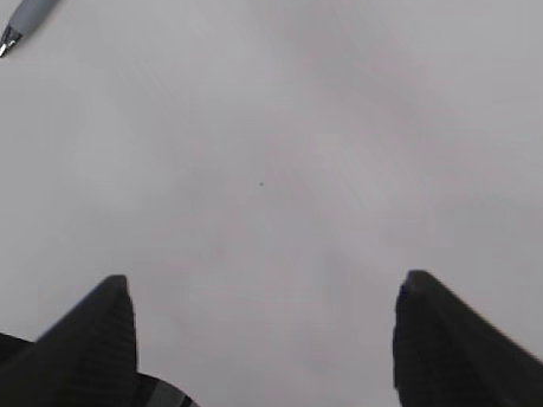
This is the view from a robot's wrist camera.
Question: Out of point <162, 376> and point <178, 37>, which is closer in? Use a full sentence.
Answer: Of point <162, 376> and point <178, 37>, the lower depth value goes to point <178, 37>.

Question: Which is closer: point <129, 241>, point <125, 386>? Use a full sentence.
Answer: Looking at point <129, 241> and point <125, 386>, the camera sits closer to point <125, 386>.

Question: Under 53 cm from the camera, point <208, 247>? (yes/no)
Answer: yes

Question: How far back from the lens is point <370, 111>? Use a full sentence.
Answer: From the lens, point <370, 111> is about 26.9 cm away.

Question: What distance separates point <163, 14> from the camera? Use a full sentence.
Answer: Measured from the camera, point <163, 14> is 26.1 cm away.

